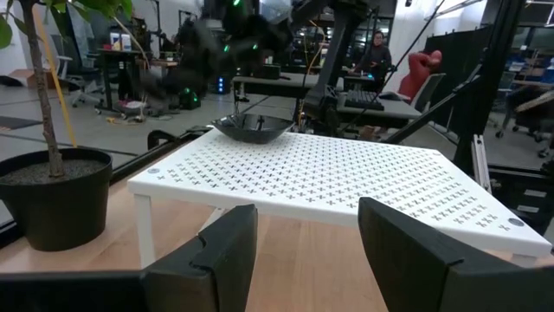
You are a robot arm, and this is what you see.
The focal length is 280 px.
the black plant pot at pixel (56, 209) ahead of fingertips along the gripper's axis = 179 mm
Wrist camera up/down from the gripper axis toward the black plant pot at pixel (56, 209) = Down
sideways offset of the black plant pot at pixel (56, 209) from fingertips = Left 264 mm
